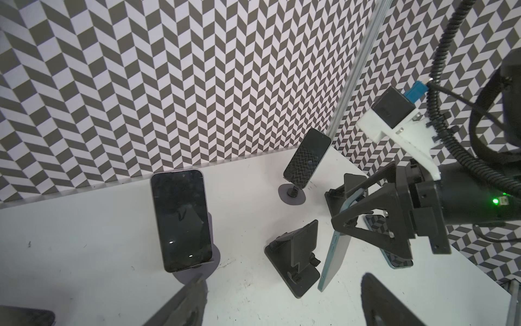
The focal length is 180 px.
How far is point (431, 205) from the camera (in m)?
0.156
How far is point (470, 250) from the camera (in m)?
0.568
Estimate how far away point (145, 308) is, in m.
0.290
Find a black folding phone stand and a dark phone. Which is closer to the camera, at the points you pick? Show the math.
Black folding phone stand: pixel (296, 254), depth ≈ 32.1 cm
Dark phone: pixel (182, 220), depth ≈ 28.8 cm
Depths: 28.8 < 32.1
Closer to the camera: dark phone
